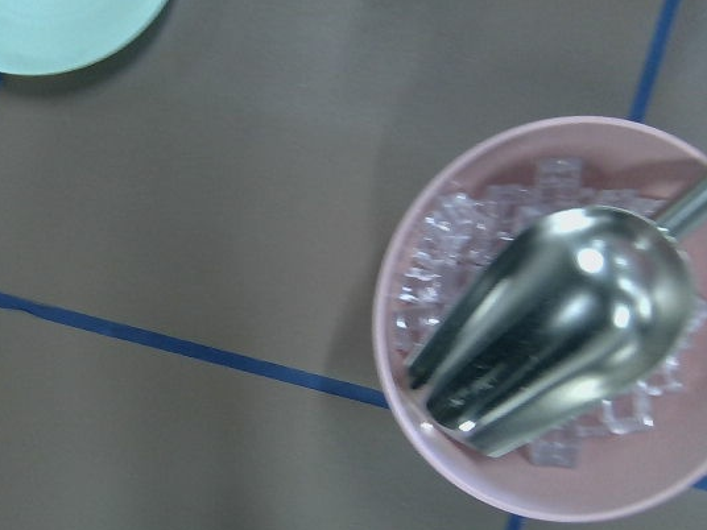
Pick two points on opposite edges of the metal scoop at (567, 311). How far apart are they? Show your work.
Physical span ~ 14.0 cm
Endpoints: (426, 387), (682, 251)
Apparent span = sqrt((682 - 426)**2 + (387 - 251)**2) = 290 px
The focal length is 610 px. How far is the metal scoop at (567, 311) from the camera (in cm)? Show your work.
Distance = focal length * physical span / apparent span = 610 * 14.0 / 290 = 29.4 cm
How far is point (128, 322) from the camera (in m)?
0.391
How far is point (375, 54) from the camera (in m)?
0.388
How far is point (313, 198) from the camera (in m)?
0.390
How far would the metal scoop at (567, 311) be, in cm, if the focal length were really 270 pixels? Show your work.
Distance = focal length * physical span / apparent span = 270 * 14.0 / 290 = 13.0 cm
